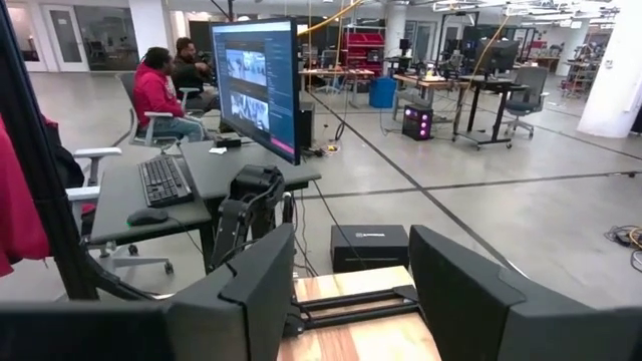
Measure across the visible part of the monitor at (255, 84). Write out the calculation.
Actual size ≈ 40.9 cm
Edges: (254, 21), (257, 141)
Size in pixels = √((257 - 254)² + (141 - 21)²) = 120 px
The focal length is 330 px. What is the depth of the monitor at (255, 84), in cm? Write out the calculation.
Depth = focal length · actual size / size in pixels = 330 · 40.9 / 120 = 112.5 cm
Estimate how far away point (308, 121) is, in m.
4.375
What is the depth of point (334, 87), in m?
6.397
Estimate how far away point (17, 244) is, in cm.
141.9
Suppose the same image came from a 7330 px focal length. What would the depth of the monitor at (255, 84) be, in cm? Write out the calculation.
Depth = focal length · actual size / size in pixels = 7330 · 40.9 / 120 = 2498.3 cm
